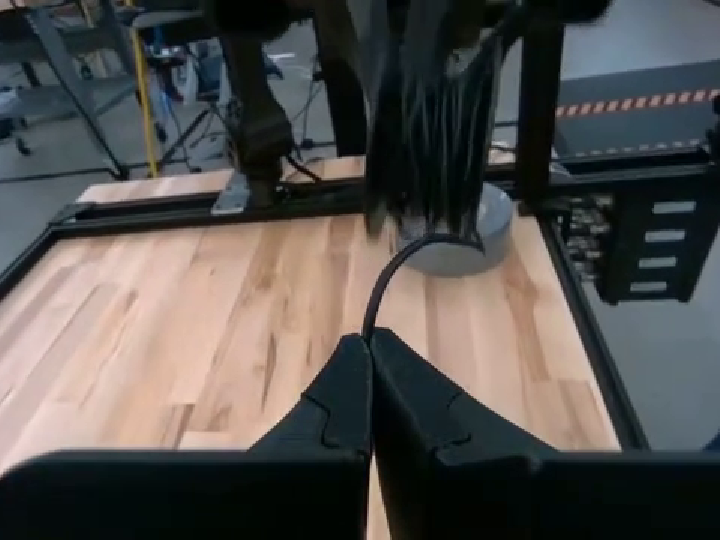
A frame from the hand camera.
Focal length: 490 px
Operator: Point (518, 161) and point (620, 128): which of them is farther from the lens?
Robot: Point (620, 128) is the more distant one.
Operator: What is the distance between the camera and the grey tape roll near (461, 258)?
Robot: I'd say 0.56 m.
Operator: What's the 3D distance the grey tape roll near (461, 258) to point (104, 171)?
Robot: Roughly 2.96 m in a straight line.
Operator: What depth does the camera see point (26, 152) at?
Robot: About 3.29 m from the camera.
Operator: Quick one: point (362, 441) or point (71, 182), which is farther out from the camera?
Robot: Point (71, 182), I'd say.
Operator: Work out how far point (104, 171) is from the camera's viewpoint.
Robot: Estimated at 2.90 m.
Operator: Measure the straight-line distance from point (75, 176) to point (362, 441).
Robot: Somewhere around 3.43 m.
